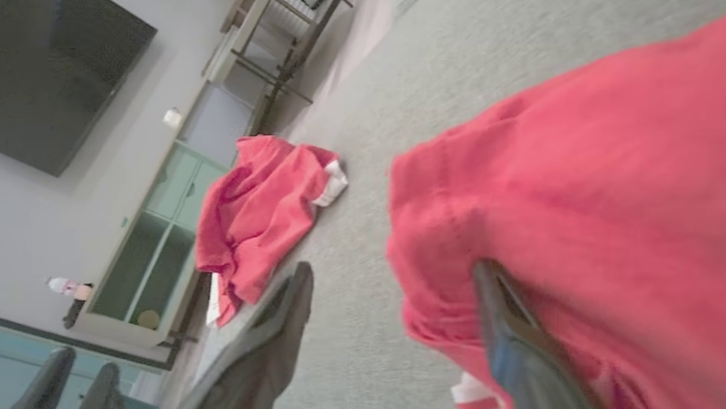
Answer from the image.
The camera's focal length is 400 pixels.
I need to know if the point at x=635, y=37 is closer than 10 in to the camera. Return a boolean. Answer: true
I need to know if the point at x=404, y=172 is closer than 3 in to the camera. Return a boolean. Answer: false
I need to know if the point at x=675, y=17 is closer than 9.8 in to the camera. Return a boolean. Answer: true
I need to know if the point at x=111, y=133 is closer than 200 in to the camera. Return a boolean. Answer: true
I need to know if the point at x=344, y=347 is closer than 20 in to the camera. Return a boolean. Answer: true
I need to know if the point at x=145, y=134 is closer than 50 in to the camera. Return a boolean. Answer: false
